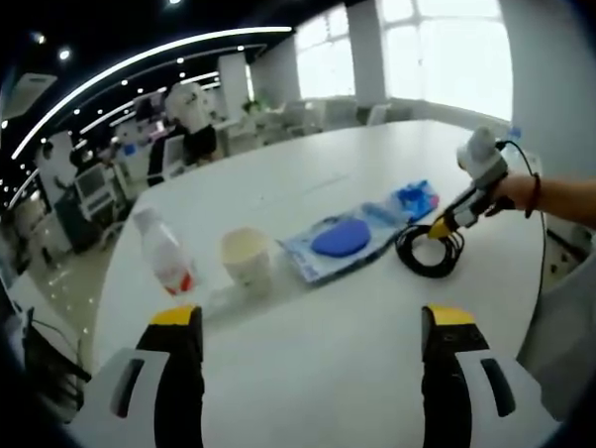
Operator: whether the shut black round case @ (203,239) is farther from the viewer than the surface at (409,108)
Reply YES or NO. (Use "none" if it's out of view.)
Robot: none
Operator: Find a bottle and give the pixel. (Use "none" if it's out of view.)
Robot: (165,255)
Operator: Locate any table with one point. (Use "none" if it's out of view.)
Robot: (312,374)
